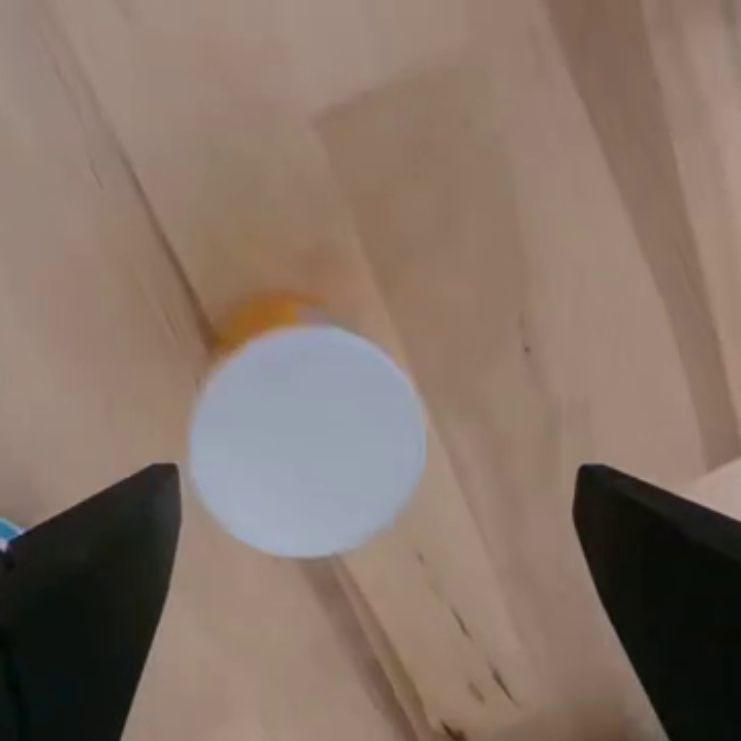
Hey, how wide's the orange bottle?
About 1.8 in
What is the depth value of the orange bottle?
About 5.0 in
